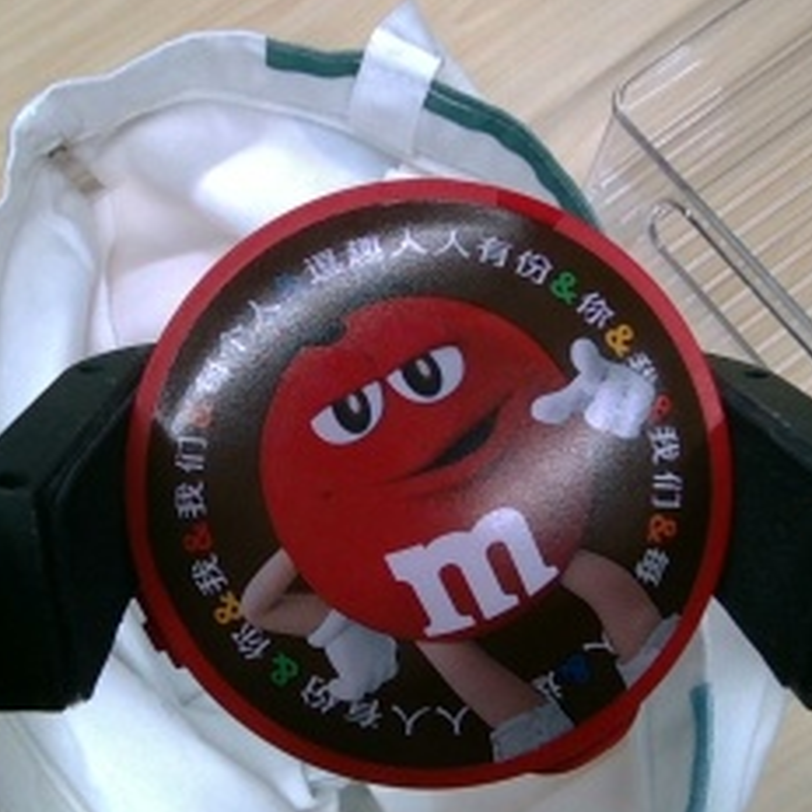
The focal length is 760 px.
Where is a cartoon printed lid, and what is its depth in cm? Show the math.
Position in the image: (428, 453)
Edge pixels: (134, 483), (729, 483)
Size in pixels = 729 − 134 = 595 px
True size ≈ 5.9 cm
Depth = focal length × true size ÷ size in pixels = 760 × 5.9 ÷ 595 = 7.5 cm
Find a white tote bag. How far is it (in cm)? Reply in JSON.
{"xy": [176, 148], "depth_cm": 27.8}
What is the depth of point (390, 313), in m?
0.074
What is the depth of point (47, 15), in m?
0.350
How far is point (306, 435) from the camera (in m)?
0.073
